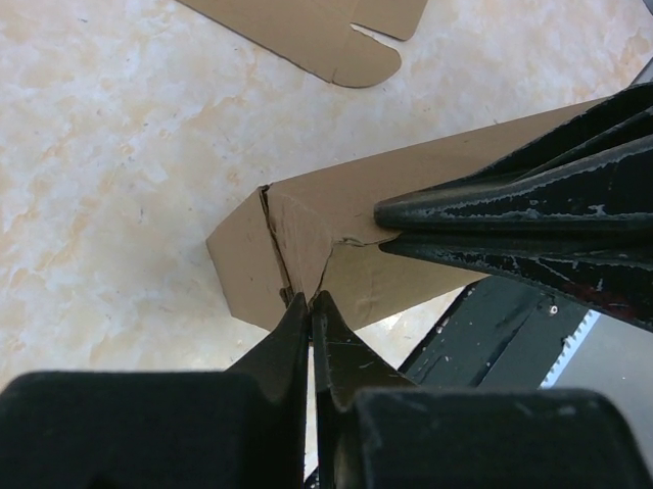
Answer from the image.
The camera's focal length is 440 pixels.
Prompt: How far from the camera would you say the spot at <3, 219> is?
Response: About 11.0 inches

Prompt: How far from the camera would you say the spot at <32, 106> is?
Response: About 11.5 inches

Prompt: How far from the camera would you say the spot at <260, 156> is?
Response: About 13.6 inches

Prompt: How far from the camera would you say the spot at <37, 231> is?
Response: About 11.3 inches

Prompt: How far from the camera would you say the spot at <59, 328> is?
Response: About 11.3 inches

Prompt: How far from the camera would you say the spot at <421, 375> is?
Response: About 15.0 inches

